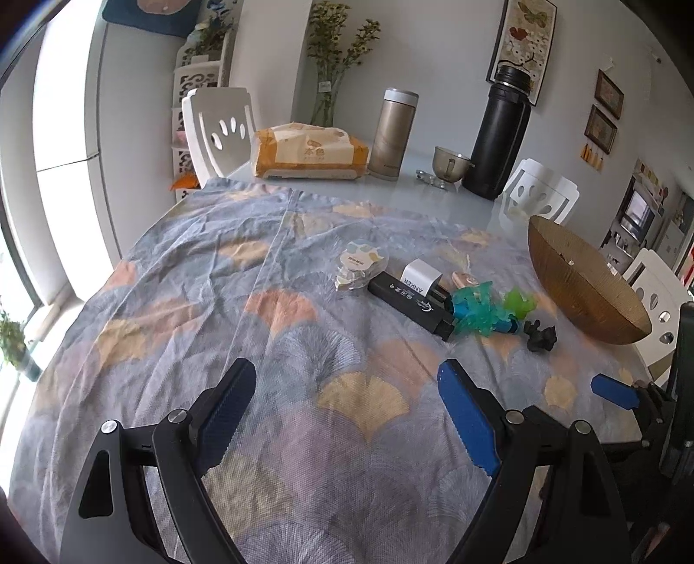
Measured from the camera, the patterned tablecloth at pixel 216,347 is 159 millimetres away.
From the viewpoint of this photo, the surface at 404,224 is 349 millimetres away.
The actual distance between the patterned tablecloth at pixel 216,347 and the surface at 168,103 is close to 1127 millimetres.
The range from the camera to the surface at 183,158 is 875 millimetres.
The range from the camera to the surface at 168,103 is 691 millimetres.
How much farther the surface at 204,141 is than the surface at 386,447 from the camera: 348 millimetres.
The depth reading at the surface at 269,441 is 122 millimetres.
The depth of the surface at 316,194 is 373 millimetres.
